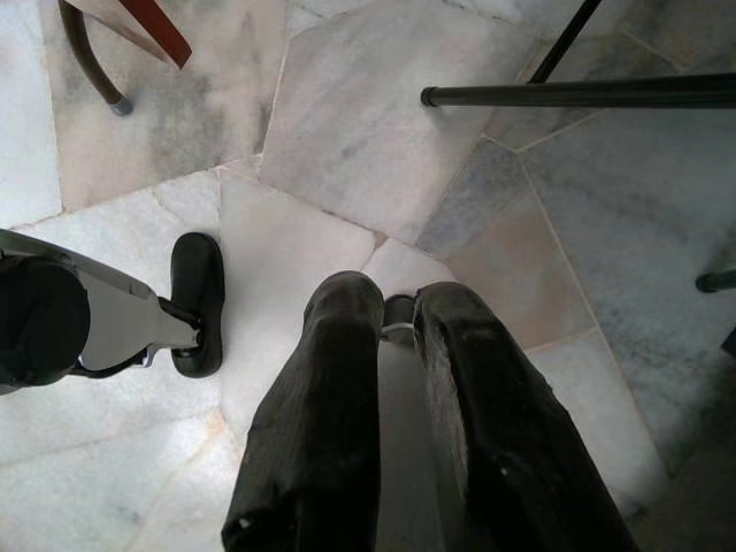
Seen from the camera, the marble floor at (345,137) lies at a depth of 63.1 cm.
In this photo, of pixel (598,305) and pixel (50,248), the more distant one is pixel (598,305).
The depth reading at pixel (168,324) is 50.7 cm.
